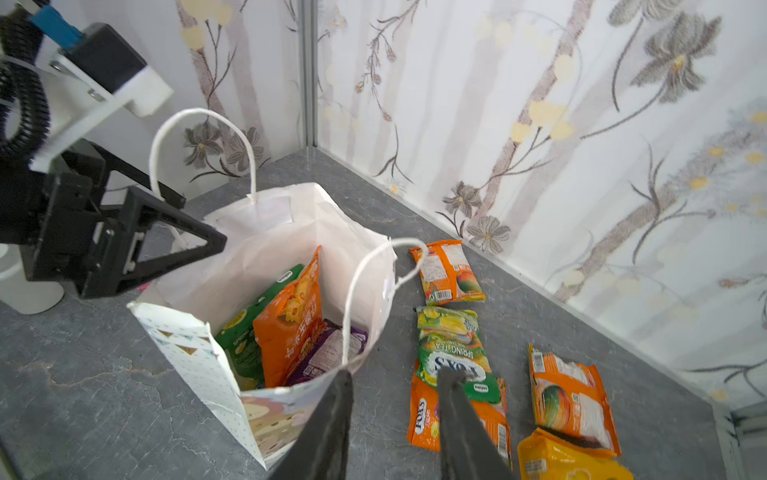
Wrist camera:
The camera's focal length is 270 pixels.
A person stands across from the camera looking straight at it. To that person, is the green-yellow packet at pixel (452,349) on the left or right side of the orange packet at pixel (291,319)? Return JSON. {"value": "left"}
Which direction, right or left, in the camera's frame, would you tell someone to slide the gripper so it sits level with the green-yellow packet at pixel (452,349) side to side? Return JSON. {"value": "right"}
